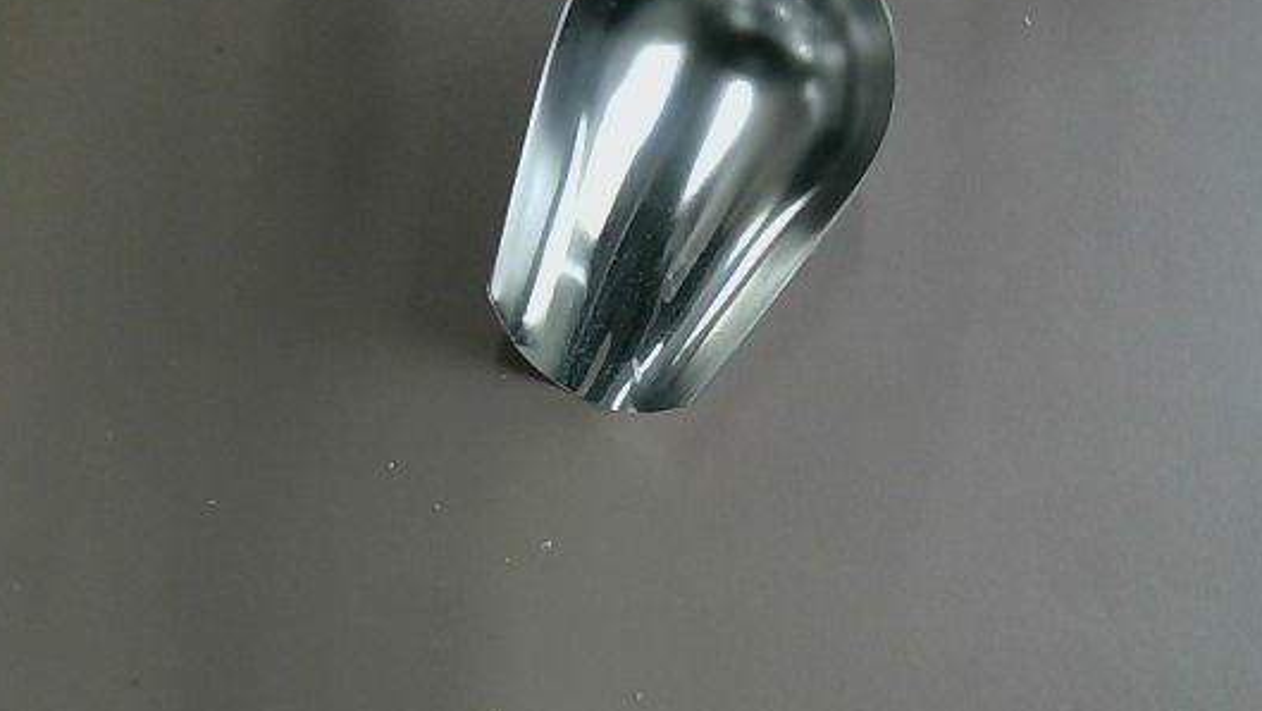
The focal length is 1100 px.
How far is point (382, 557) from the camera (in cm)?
33.9
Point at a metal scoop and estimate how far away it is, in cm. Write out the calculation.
Pixel: (690, 151)
Edge pixels: (537, 84), (856, 191)
Span in the image = sqrt((856 - 537)^2 + (191 - 84)^2) = 336 px
Physical span: about 9.8 cm
Depth = focal length * physical span / span in the image = 1100 * 9.8 / 336 = 32.1 cm
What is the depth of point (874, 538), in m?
0.353
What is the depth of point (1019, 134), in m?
0.360
